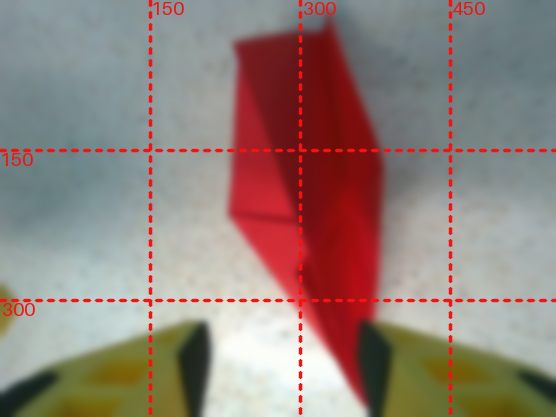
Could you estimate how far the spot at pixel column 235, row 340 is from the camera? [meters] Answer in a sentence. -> The spot at pixel column 235, row 340 has a depth from the camera of 0.210 m.
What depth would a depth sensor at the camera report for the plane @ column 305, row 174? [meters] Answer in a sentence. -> Measured from the camera, the plane @ column 305, row 174 is 0.154 m away.
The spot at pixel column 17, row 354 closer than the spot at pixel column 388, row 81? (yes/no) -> No
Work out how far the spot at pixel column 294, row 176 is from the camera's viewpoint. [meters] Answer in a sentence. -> From the viewpoint of this photo, the spot at pixel column 294, row 176 is 0.149 m away.
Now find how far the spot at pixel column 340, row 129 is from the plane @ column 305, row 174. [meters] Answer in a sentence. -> A string stretched from the plane @ column 305, row 174 to the spot at pixel column 340, row 129 would measure 0.035 m.
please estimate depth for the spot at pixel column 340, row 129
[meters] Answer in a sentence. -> The scene depth at the spot at pixel column 340, row 129 is 0.171 m.
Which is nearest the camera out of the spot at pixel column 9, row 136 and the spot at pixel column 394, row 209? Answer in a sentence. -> For the spot at pixel column 9, row 136 versus the spot at pixel column 394, row 209, closer to the camera is the spot at pixel column 394, row 209.
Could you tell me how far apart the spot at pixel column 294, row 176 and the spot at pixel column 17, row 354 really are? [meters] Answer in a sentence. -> A straight line from the spot at pixel column 294, row 176 to the spot at pixel column 17, row 354 would be 0.281 m long.
